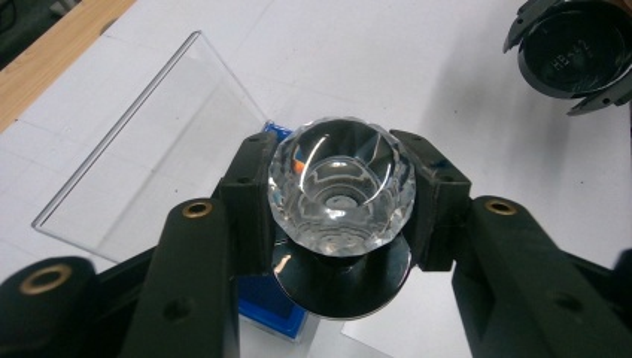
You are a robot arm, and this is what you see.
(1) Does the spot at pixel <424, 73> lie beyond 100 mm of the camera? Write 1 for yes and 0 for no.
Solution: 1
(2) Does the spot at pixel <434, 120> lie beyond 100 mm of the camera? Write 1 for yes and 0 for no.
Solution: 1
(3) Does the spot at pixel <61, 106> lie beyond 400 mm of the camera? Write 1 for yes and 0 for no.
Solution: 0
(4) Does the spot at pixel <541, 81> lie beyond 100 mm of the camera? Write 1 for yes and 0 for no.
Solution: 1
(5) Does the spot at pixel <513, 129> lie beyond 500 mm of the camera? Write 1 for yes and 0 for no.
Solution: 0
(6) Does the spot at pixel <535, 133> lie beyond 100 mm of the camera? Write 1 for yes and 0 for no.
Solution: 1
